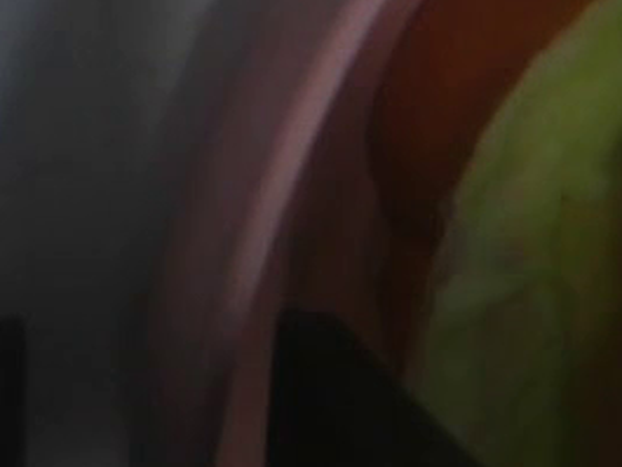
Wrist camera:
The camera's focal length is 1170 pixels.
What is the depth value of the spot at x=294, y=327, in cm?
Looks like 11.5 cm.
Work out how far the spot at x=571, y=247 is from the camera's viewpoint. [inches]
Roughly 5.0 in.
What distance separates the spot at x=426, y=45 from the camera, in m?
0.129 m, roughly.
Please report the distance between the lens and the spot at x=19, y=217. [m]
The camera is 0.129 m from the spot at x=19, y=217.
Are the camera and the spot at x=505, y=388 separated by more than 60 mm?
Yes
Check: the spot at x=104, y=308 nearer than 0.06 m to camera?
No
